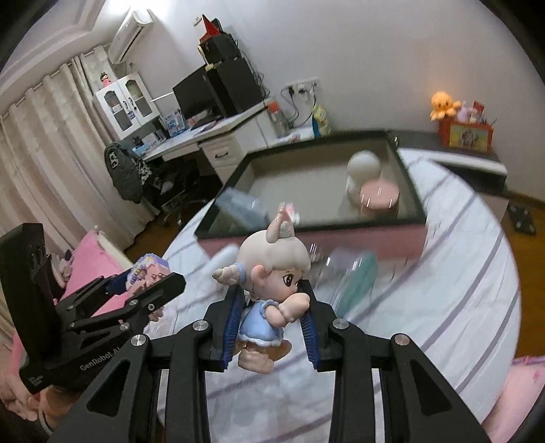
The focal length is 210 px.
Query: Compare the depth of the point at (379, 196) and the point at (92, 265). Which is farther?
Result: The point at (92, 265)
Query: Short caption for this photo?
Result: Gripper holding a small doll over a table
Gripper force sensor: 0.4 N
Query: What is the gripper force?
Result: 0.4 N
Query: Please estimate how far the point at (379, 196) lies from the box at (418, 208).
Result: 0.04 m
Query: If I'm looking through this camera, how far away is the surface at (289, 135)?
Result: 1.33 m
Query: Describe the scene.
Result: A black gripper holds a small doll-like figure above a white marble-patterned table. An open box with several items in it sits on the table. Behind it are a cluttered desk, pale curtains and a wall-mounted air conditioner.
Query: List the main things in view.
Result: Black gripper, doll, table, open box, curtains, air conditioner
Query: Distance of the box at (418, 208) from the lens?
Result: 0.17 m
